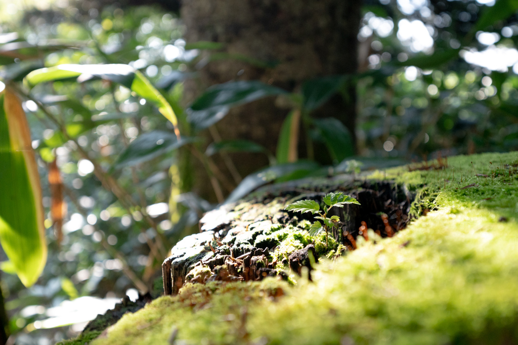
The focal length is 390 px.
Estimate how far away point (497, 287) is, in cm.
15.7
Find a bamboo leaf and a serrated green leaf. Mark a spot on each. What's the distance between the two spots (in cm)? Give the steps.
Bamboo leaf: pixel (108, 74), depth ≈ 35.9 cm
Serrated green leaf: pixel (338, 199), depth ≈ 25.3 cm
Difference in the image plane ≈ 21.6 cm
Depth difference = 35.9 − 25.3 = 10.6 cm
Distance = √(difference in the image plane² + depth difference²) = √(21.6² + 10.6²) = 24.1 cm
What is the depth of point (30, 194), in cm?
36.9
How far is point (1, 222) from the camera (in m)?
0.355
